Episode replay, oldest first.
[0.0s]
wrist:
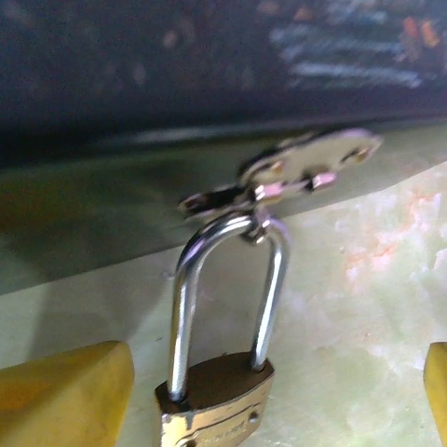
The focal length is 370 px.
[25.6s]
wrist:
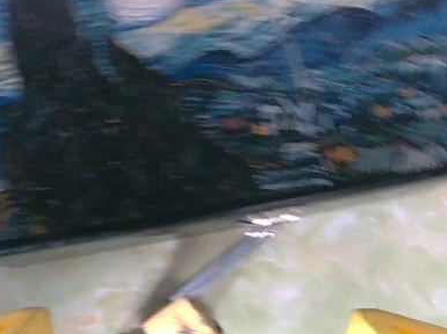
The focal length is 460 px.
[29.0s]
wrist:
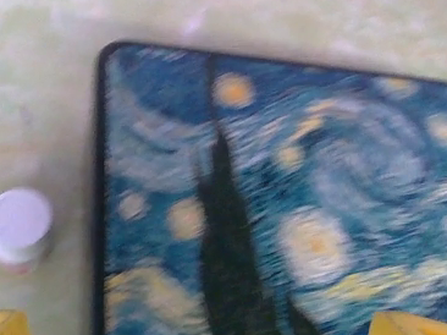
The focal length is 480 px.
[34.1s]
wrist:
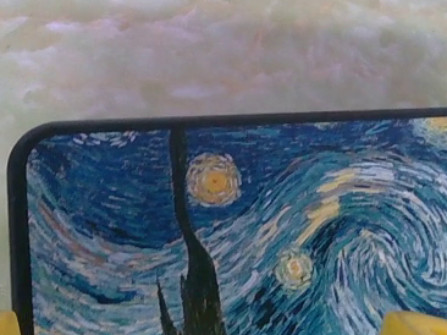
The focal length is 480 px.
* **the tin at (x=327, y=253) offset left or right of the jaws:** 4.0 centimeters to the right.
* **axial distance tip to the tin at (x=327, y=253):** 4.8 centimeters.
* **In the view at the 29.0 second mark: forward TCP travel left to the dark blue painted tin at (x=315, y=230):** 8.8 centimeters.
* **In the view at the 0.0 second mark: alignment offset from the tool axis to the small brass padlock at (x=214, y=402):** 1.4 centimeters to the left, then 0.4 centimeters down.
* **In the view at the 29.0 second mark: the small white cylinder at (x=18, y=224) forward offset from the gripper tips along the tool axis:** 8.6 centimeters.
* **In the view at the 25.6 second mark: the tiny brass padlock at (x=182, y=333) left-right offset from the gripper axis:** 0.7 centimeters to the left.
